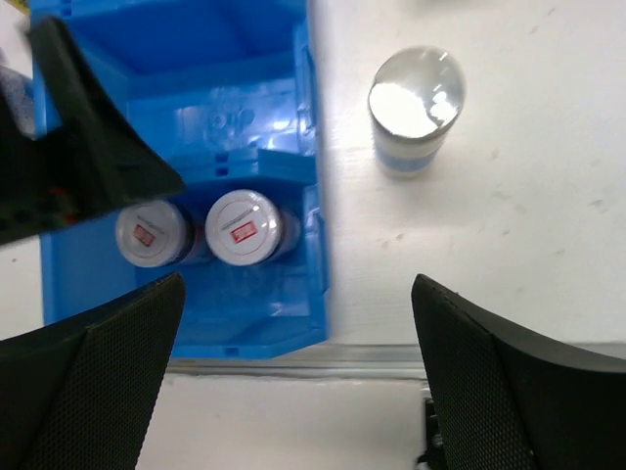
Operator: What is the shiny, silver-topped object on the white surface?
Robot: It is a small cylindrical container with a shiny top and a bluish band near its base.
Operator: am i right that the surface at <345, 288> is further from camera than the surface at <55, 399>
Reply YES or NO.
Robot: YES
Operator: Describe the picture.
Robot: A gripper camera looks down on a white surface with a blue plastic bin holding white-lidded containers, a shiny cylinder to the right, and dark gripper parts in the foreground.
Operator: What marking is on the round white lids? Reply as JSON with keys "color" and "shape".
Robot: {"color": "red", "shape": "rectangle"}
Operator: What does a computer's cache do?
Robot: It keeps frequently used data close at hand so it can be accessed faster.
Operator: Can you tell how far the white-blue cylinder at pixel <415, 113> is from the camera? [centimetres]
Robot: 23.6 cm
